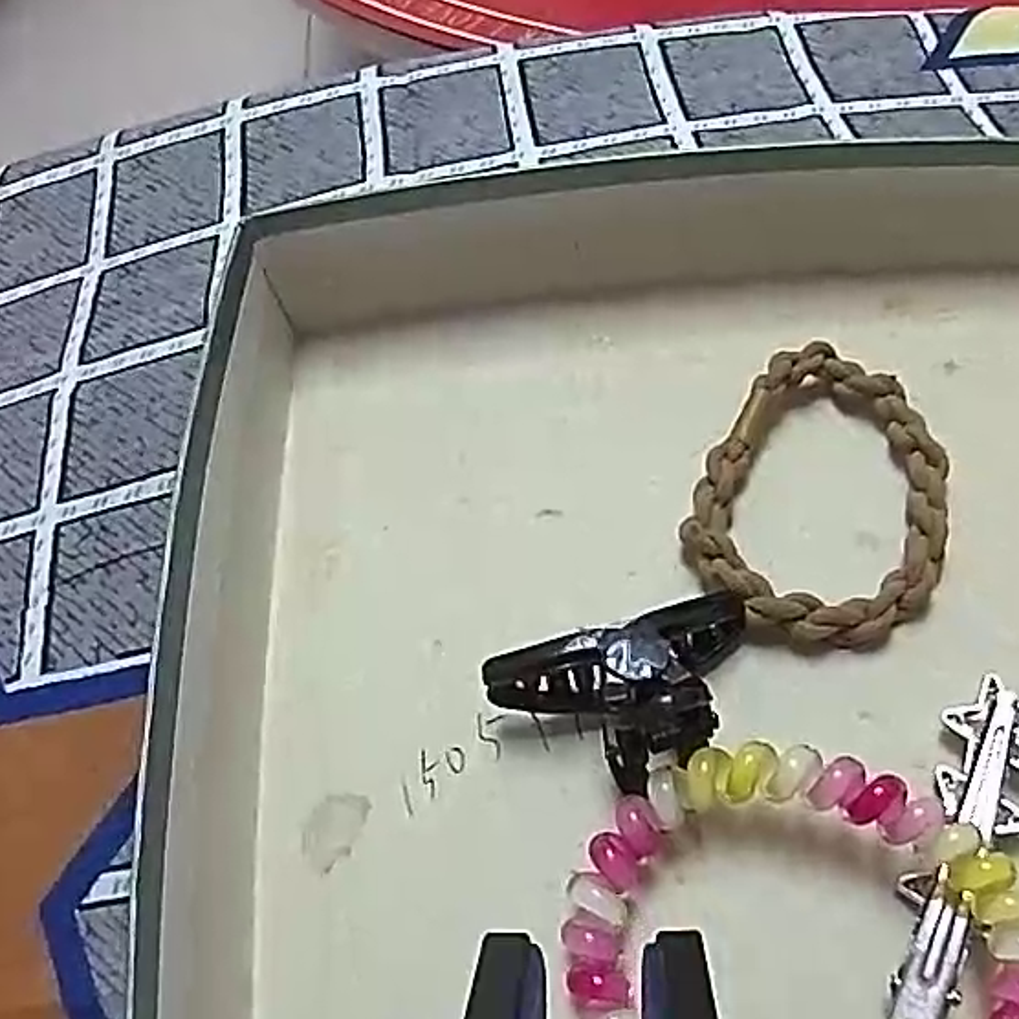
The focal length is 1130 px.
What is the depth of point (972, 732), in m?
0.175
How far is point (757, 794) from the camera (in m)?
0.165
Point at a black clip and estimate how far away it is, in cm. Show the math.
Pixel: (633, 677)
Edge pixels: (609, 627), (650, 768)
Span in the image = sqrt((650 - 609)**2 + (768 - 627)**2) = 147 px
Physical span ~ 2.3 cm
Depth = focal length * physical span / span in the image = 1130 * 2.3 / 147 = 17.7 cm
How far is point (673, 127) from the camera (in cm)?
26.2
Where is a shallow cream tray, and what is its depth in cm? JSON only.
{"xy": [459, 396], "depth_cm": 22.0}
